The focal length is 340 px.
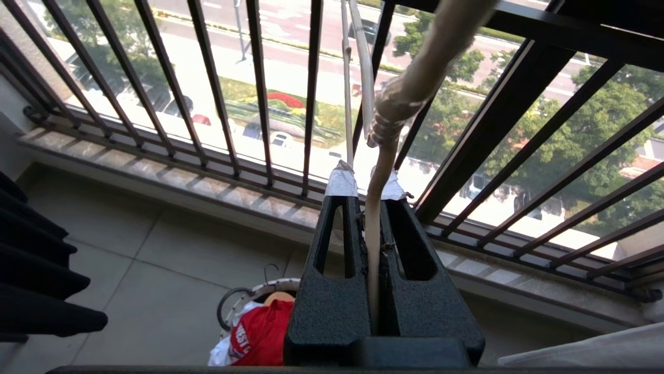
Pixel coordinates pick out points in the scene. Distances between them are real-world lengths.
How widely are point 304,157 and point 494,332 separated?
996 mm

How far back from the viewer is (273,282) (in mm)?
1015

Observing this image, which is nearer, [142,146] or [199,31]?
[199,31]

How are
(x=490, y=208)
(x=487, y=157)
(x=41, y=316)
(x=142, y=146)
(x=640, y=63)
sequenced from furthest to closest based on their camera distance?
(x=142, y=146), (x=490, y=208), (x=487, y=157), (x=41, y=316), (x=640, y=63)

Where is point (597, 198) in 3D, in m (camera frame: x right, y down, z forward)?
(0.662, 0.026, 0.832)

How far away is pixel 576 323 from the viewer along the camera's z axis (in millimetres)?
1188

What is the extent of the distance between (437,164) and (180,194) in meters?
0.912

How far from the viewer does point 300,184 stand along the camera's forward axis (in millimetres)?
1176

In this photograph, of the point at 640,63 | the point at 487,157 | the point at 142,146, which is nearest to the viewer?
the point at 640,63

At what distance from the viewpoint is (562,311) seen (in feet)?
3.776

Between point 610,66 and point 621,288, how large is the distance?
3.019 feet

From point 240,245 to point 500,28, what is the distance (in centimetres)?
119.3

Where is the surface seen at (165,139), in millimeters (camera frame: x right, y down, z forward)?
(-568, -162, 1142)

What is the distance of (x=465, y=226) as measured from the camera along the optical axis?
44.91 inches

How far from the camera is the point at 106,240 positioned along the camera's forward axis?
1.360 m

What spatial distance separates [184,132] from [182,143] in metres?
0.076

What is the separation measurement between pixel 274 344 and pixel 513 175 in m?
0.744

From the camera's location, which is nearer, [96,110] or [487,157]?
[487,157]

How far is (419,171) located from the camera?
0.983 metres

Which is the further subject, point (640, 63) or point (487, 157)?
point (487, 157)

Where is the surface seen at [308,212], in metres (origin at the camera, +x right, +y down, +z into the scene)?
(-0.083, 0.088, 1.191)

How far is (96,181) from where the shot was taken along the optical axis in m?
1.470

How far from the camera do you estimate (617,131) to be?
649mm
